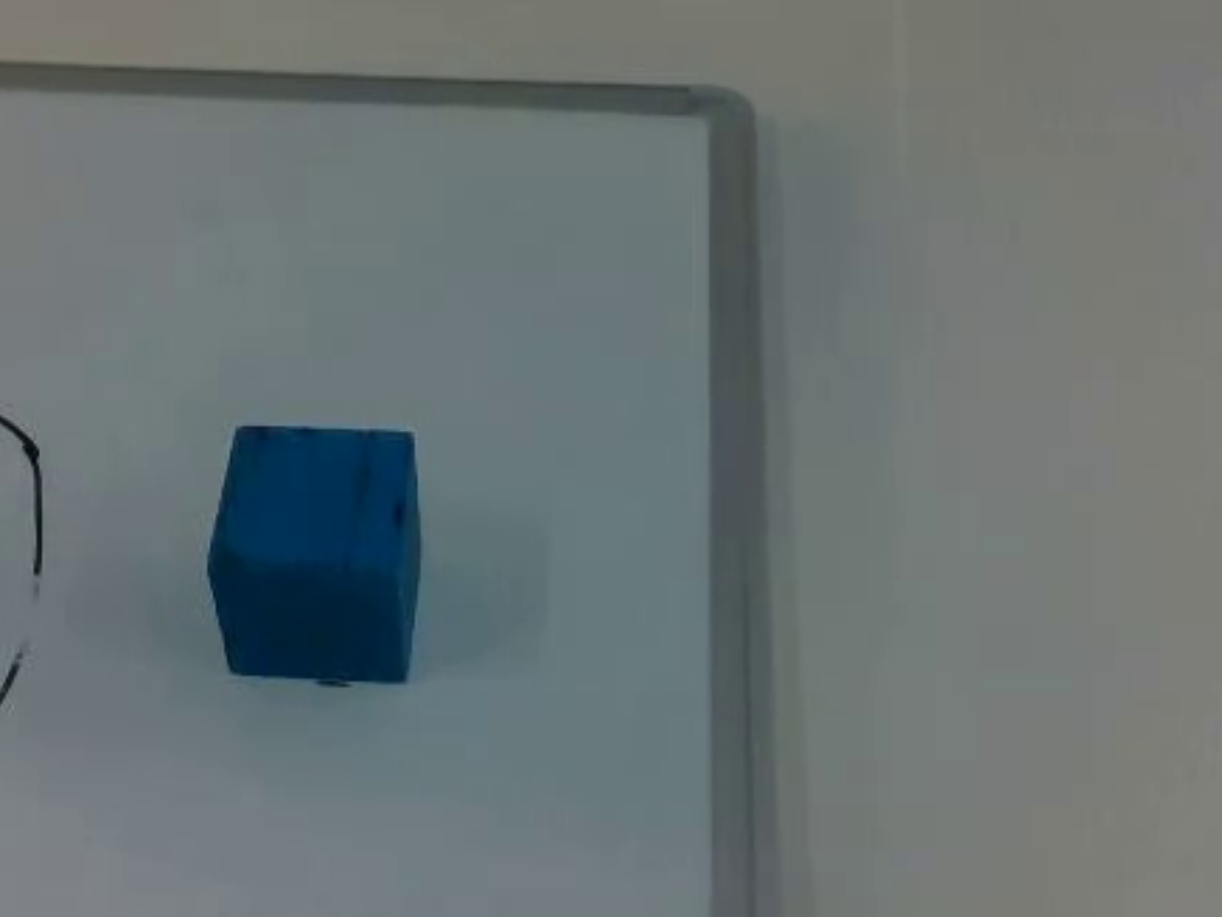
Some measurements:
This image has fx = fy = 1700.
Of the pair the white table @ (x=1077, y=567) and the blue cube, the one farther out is the white table.
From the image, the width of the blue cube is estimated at 55 mm.
